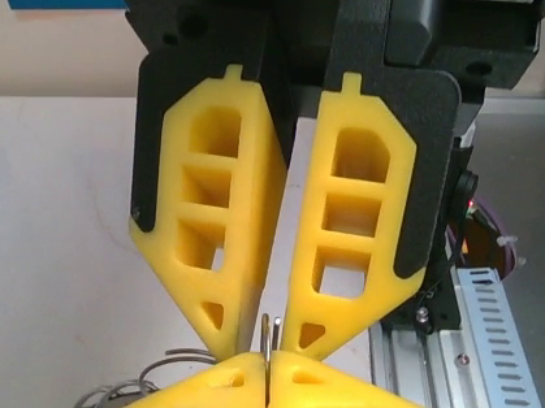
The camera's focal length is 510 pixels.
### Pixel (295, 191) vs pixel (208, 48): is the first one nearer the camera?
no

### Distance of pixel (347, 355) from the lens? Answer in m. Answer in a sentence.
The depth of pixel (347, 355) is 0.446 m.

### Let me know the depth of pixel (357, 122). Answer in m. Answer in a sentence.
In this image, the depth of pixel (357, 122) is roughly 0.098 m.

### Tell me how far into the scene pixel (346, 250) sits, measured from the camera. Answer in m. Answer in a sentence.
The image puts pixel (346, 250) at a depth of 0.101 m.

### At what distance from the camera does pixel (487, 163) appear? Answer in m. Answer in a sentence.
As far as I can tell, pixel (487, 163) is 0.630 m from the camera.

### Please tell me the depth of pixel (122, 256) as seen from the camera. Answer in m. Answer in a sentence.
Pixel (122, 256) appears at a camera distance of 0.535 m.

